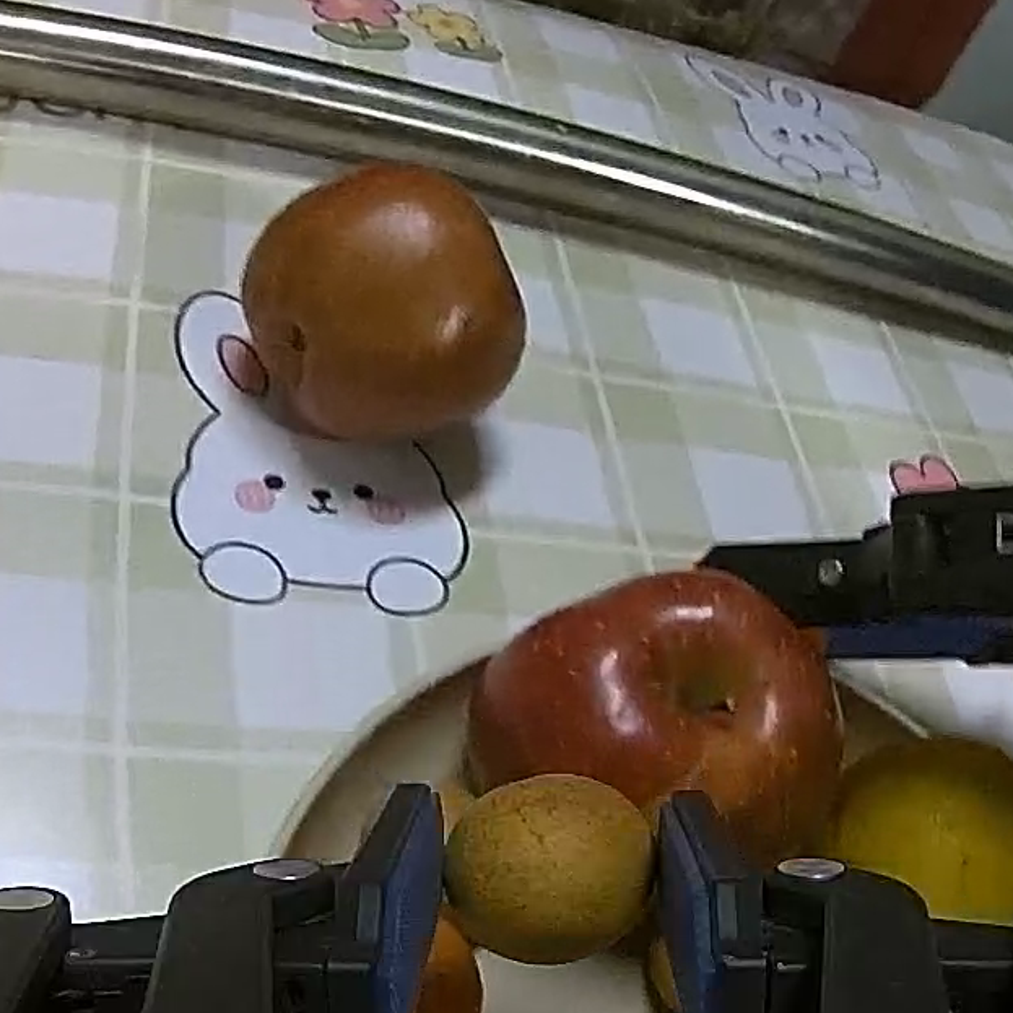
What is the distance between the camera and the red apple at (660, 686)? 21.3 centimeters
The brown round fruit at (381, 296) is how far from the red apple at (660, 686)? 10.8 centimeters
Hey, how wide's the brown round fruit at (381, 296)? 6.0 centimeters
